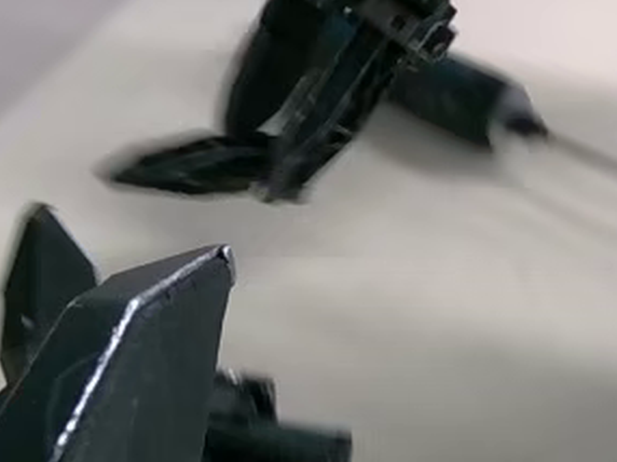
Estimate the camera's range to point (324, 59).
1: 7.0 cm
2: 14.7 cm
3: 3.3 cm
4: 31.0 cm
4
Say which is nearer to the lens: point (210, 160) or point (70, 391).
1: point (70, 391)
2: point (210, 160)
1
Point (98, 340) is how far from point (210, 160)?
1: 27.8 cm
2: 87.0 cm
3: 49.2 cm
4: 15.7 cm
1
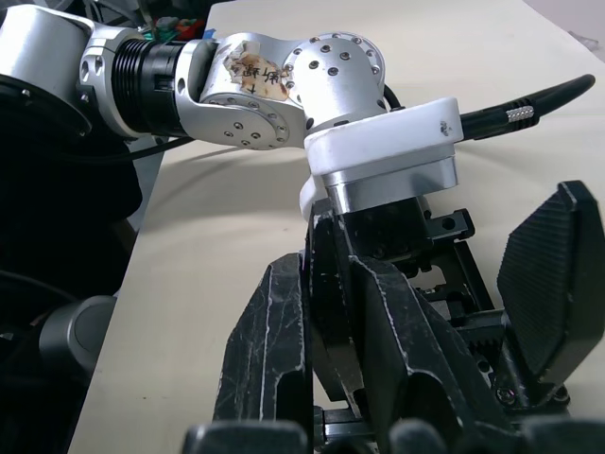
Estimate the camera's range to point (548, 383).
1: 9.2 cm
2: 2.7 cm
3: 1.4 cm
4: 4.9 cm
1
Say which is nearer to the lens: point (207, 71) or point (339, 206).
1: point (207, 71)
2: point (339, 206)
2
Point (474, 320) is how far from point (535, 386)? Give it in centimeters.
2.7 cm
